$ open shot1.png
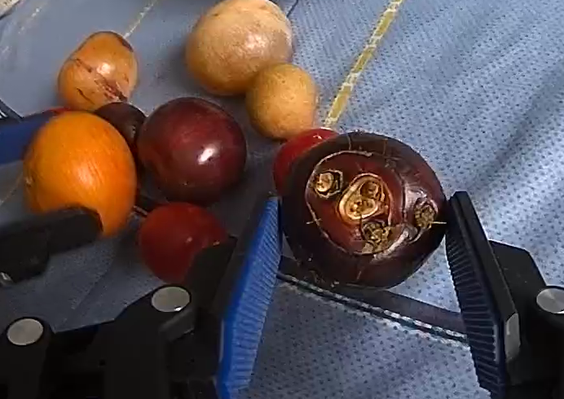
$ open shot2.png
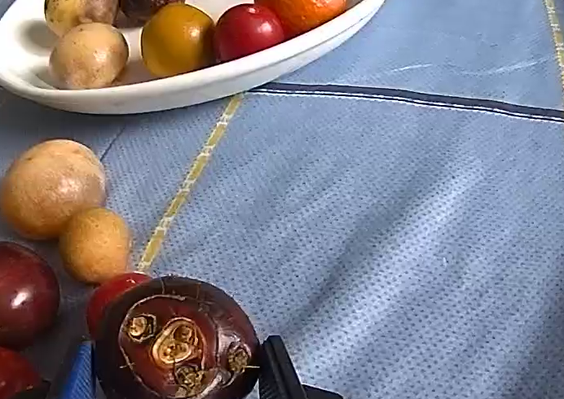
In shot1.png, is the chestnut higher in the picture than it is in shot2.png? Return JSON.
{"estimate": "yes"}
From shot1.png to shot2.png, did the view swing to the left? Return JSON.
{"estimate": "no"}
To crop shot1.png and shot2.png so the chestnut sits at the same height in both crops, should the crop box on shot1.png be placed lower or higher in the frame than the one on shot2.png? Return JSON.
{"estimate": "higher"}
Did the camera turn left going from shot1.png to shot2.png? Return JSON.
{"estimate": "no"}
